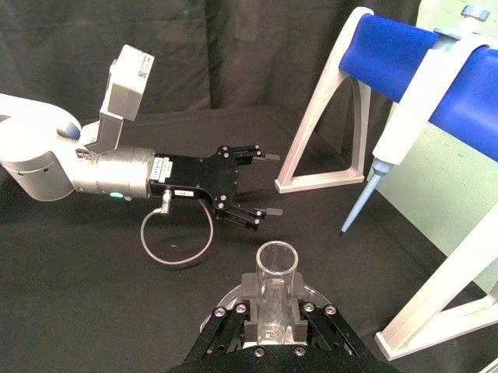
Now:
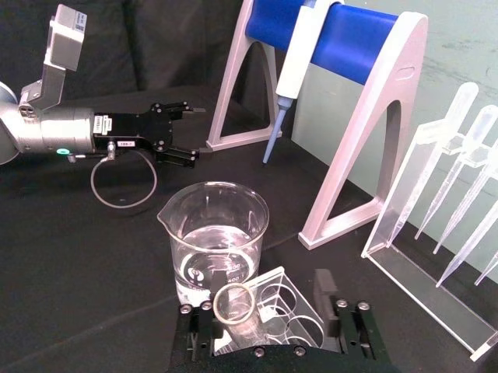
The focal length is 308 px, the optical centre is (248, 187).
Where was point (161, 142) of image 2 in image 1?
[223, 197]
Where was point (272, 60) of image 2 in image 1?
[367, 97]
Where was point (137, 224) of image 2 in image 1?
[184, 281]
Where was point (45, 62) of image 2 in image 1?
[102, 110]
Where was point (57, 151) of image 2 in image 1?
[111, 194]
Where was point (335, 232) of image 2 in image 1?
[430, 342]
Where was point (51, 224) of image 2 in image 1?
[97, 266]
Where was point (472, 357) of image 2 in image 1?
out of view
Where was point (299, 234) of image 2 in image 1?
[378, 334]
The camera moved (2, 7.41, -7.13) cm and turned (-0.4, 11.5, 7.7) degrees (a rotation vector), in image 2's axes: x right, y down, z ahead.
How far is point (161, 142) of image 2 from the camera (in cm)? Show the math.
In image 1: (223, 197)
Lens distortion: small
Without the rotation = (223, 197) rotated by (0.4, -11.5, -7.7) degrees = (161, 203)
Disparity in y = 203 - 142 = 61 px
Pixels from centre = 203 - 187 = 16 px
Depth = (focal length * move down - pixels from centre * move ahead) / disparity = (308 * 7.41 - 16 * (-7.13)) / 61 = (2282.28 - (-114.08)) / 61 = 2396.36 / 61 = 39.3 cm
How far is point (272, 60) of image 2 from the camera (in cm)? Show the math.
In image 1: (367, 97)
Lens distortion: small
Without the rotation = (367, 97) rotated by (0.4, -11.5, -7.7) degrees = (288, 89)
Disparity in y = 89 - 60 = 29 px
Pixels from centre = 89 - 187 = -98 px
Depth = (focal length * move down - pixels from centre * move ahead) / disparity = (308 * 7.41 - (-98) * (-7.13)) / 29 = (2282.28 - 698.74) / 29 = 1583.54 / 29 = 54.6 cm
